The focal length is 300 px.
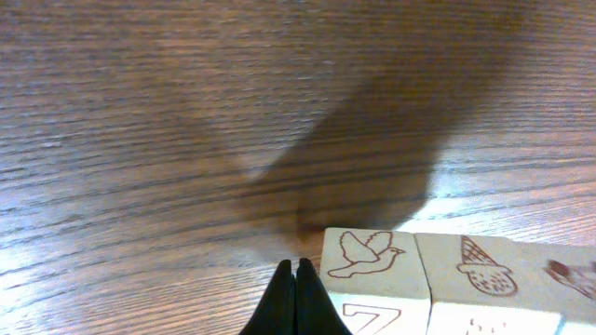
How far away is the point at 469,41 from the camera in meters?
0.10

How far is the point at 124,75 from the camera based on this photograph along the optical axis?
7.3 centimetres

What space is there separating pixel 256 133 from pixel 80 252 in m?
0.06

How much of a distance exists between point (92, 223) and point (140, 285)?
2.5cm

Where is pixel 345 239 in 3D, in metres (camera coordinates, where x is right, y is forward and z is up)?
(0.016, 0.102, -0.024)

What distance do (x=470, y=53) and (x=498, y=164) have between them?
5.3 centimetres

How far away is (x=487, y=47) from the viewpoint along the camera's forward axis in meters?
0.10

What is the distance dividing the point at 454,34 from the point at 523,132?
2.36 inches

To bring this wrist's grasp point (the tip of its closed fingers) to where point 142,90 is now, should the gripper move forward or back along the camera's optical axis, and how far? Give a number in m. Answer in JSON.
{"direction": "back", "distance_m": 0.020}

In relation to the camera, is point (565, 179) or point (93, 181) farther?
point (565, 179)

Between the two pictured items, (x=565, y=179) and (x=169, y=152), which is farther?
(x=565, y=179)

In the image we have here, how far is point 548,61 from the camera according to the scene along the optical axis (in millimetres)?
117

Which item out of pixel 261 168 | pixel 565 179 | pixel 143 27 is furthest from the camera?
pixel 565 179

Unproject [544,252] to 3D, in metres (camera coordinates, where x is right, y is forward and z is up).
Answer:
(0.078, 0.095, -0.027)

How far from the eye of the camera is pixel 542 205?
0.15 meters

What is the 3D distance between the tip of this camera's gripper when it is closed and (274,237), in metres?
0.02

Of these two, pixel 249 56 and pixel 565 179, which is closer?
pixel 249 56

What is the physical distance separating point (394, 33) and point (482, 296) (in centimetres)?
7.9

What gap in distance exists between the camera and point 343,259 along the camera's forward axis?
93 mm

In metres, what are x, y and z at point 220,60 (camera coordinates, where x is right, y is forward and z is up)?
(-0.021, 0.079, 0.028)

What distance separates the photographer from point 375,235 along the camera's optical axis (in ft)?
0.34

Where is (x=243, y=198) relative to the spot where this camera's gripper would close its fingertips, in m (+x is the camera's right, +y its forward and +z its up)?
(-0.016, 0.000, 0.024)

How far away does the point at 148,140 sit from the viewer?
8.0cm

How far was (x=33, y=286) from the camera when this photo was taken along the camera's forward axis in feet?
0.28

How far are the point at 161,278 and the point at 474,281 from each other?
0.309ft

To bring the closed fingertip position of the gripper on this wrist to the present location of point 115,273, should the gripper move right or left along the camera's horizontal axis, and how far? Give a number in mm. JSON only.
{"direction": "left", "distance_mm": 54}

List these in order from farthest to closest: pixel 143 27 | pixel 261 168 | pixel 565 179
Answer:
pixel 565 179 → pixel 261 168 → pixel 143 27
